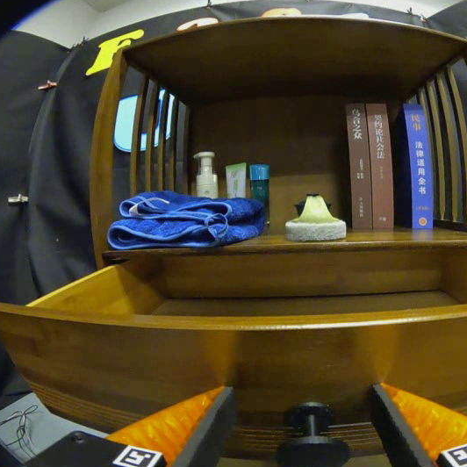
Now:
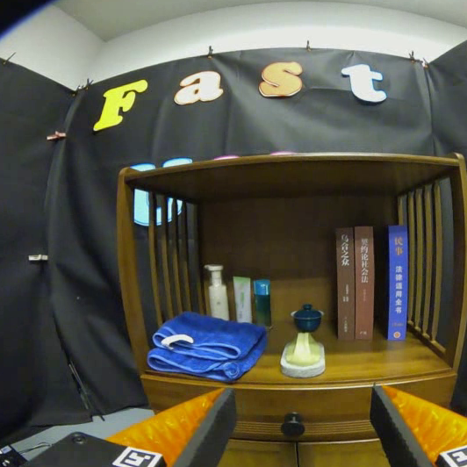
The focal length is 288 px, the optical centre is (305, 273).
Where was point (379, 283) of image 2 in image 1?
[398, 162]
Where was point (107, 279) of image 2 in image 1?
[89, 215]
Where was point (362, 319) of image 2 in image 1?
[381, 202]
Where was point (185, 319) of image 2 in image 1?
[164, 194]
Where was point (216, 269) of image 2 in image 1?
[206, 155]
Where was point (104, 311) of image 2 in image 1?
[83, 253]
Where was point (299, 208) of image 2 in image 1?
[302, 104]
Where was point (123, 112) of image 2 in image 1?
[116, 57]
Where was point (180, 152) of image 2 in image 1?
hidden
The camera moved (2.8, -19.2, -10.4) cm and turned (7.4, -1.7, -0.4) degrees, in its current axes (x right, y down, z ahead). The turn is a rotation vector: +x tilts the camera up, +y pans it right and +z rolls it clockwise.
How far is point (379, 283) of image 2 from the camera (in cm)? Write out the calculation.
Same point in image 1: (398, 162)
Lens distortion: too large to triangulate
Estimated depth ≈ 65.1 cm
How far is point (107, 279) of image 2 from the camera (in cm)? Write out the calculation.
Same point in image 1: (89, 215)
Lens distortion: too large to triangulate
Estimated depth ≈ 108.2 cm
